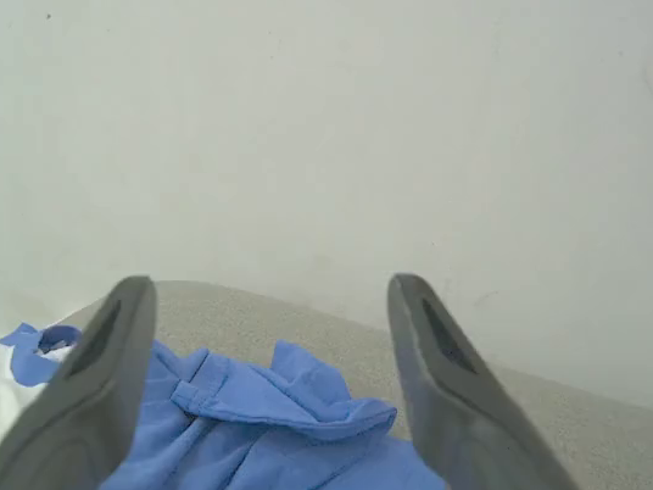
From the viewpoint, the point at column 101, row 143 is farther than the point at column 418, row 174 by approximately 13 cm.
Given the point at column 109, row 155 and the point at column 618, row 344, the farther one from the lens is the point at column 109, row 155.
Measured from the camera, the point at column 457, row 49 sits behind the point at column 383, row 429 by 18 cm.
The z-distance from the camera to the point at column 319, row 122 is 61 cm.
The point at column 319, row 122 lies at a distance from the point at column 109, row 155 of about 29 cm.
